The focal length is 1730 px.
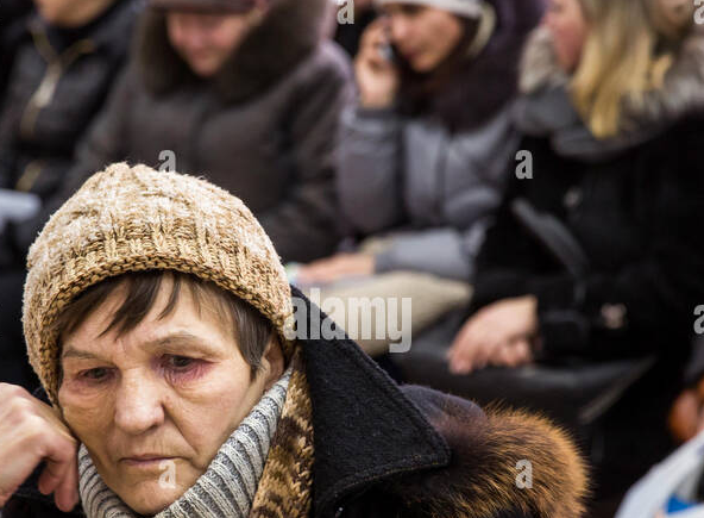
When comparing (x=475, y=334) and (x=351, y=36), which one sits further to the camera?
(x=351, y=36)

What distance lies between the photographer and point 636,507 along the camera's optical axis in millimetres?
3154

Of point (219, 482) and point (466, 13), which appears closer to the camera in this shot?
point (219, 482)

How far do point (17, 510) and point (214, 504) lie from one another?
237mm

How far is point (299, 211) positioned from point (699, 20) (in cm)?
109

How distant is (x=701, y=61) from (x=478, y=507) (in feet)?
7.53

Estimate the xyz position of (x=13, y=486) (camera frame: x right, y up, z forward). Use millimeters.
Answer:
(-283, -190, 1438)

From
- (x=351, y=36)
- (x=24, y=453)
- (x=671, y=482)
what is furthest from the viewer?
(x=351, y=36)

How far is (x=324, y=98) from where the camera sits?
429 cm

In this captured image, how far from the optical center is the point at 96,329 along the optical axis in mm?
1457

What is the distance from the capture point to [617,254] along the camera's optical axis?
3661 mm

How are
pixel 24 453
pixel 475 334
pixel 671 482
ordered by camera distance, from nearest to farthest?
pixel 24 453 < pixel 671 482 < pixel 475 334

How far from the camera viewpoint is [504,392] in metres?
3.54

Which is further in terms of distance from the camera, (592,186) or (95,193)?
(592,186)

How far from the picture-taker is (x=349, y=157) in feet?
13.5

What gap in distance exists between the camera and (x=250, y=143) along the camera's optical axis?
4.19 metres

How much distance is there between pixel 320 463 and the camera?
1.48 m

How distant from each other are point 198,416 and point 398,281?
2418mm

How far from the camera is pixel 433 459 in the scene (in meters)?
1.47

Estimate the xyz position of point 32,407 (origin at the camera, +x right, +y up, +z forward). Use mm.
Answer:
(-280, -130, 1512)

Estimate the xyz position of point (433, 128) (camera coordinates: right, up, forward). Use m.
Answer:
(0.19, 0.30, 4.07)

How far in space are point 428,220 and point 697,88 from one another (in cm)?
78

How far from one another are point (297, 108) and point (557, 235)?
86 cm
